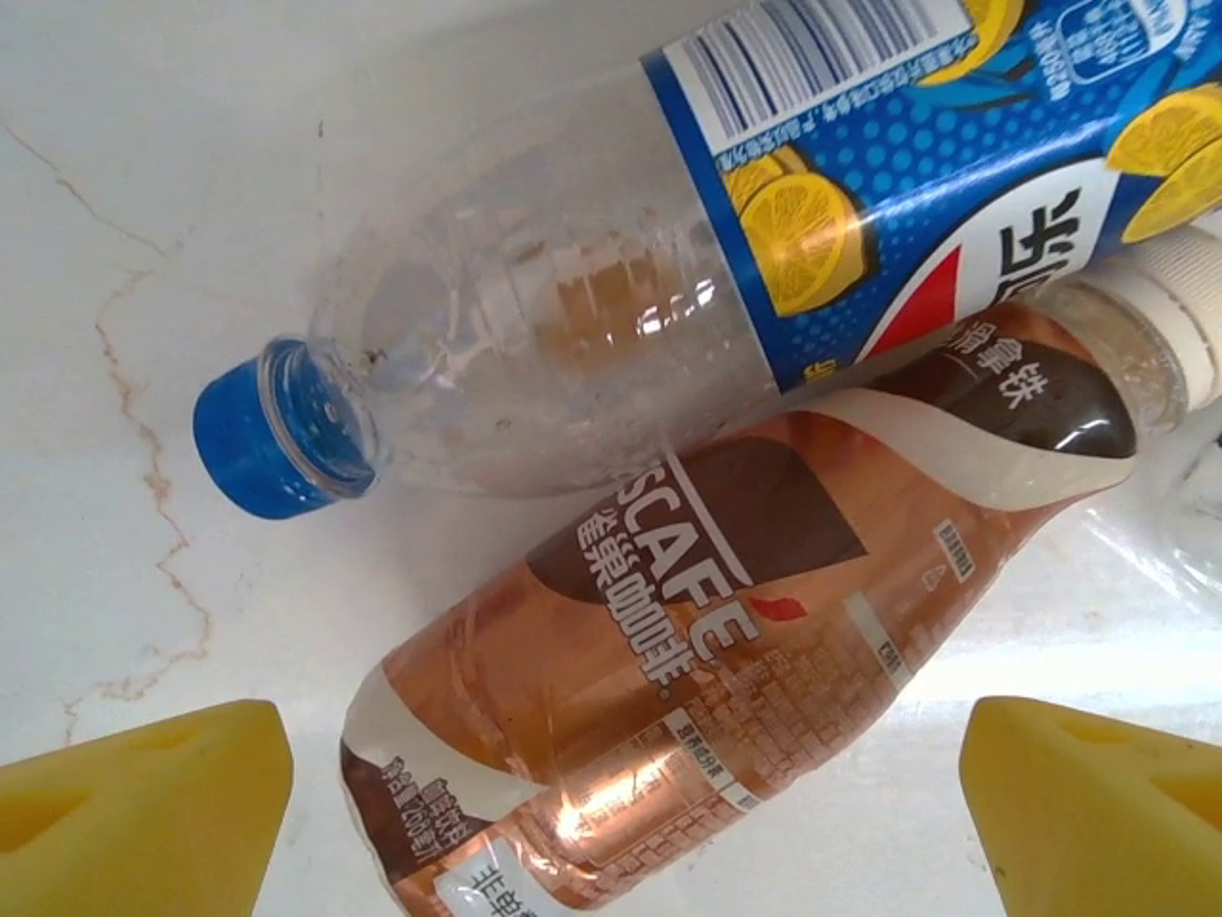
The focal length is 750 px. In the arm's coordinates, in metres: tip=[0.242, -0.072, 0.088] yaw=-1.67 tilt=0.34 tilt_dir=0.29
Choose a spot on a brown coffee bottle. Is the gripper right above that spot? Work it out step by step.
Brown coffee bottle: pixel (726, 633)
Spot straight below the gripper: (638, 684)
Error right in the image ≈ 0.013 m
Error up in the image ≈ 0.007 m
Image right, in the arm's axes = (cos(yaw), sin(yaw)) = (cos(-1.67), sin(-1.67)) = (-0.099, -0.995)
Image up, in the arm's axes = (-sin(yaw), cos(yaw)) = (0.995, -0.099)
Move = error right · image right + error up · image up = 0.013 · (-0.099, -0.995) + 0.007 · (0.995, -0.099) = (0.006, -0.014) m
Target = tip + move = (0.242, -0.072) + (0.006, -0.014) = (0.248, -0.086) m
Distance to move = √(0.006² + (-0.014)²) = 0.015 m
Lined up (within 0.02 m)? 0.015 < 0.02, so yes
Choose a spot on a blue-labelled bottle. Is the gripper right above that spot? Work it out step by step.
Blue-labelled bottle: pixel (575, 308)
Spot straight below the gripper: (638, 684)
Error right in the image ≈ -0.008 m
Error up in the image ≈ 0.053 m
Image right, in the arm's axes = (cos(yaw), sin(yaw)) = (cos(-1.67), sin(-1.67)) = (-0.099, -0.995)
Image up, in the arm's axes = (-sin(yaw), cos(yaw)) = (0.995, -0.099)
Move = error right · image right + error up · image up = -0.008 · (-0.099, -0.995) + 0.053 · (0.995, -0.099) = (0.054, 0.003) m
Target = tip + move = (0.242, -0.072) + (0.054, 0.003) = (0.296, -0.069) m
Distance to move = √(0.054² + 0.003²) = 0.054 m
Lined up (within 0.02 m)? 0.054 ≥ 0.02, so no
